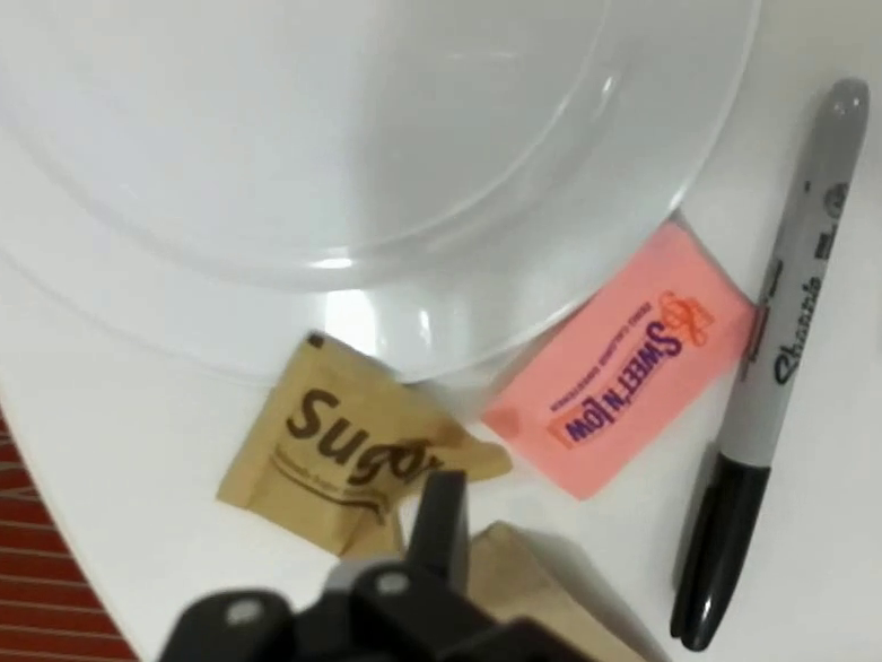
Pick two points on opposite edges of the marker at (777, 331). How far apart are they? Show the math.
Physical span ≈ 13.4 cm
Edge pixels: (689, 649), (849, 78)
Apparent span = sqrt((849 - 689)^2 + (649 - 78)^2) = 593 px
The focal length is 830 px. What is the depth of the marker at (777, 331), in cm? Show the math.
Distance from the camera = focal length * physical span / apparent span = 830 * 13.4 / 593 = 18.8 cm
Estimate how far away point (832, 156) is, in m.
0.174
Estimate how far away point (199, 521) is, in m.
0.188
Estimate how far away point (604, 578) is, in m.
0.205
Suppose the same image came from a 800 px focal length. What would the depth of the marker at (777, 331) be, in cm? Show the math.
Distance from the camera = focal length * physical span / apparent span = 800 * 13.4 / 593 = 18.1 cm
